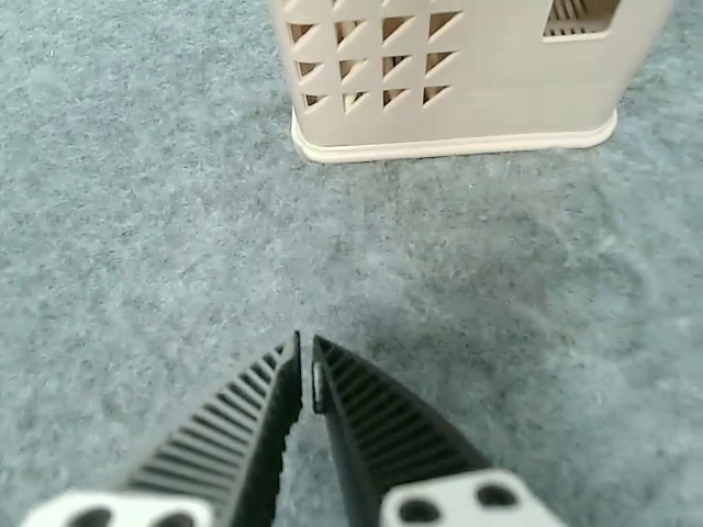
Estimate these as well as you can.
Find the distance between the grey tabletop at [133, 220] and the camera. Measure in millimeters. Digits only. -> 210
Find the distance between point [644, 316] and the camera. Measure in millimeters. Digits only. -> 175
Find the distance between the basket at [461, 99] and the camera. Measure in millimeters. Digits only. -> 189
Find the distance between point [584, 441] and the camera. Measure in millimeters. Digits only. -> 160
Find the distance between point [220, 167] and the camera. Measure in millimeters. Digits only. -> 218
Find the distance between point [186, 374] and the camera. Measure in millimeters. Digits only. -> 180
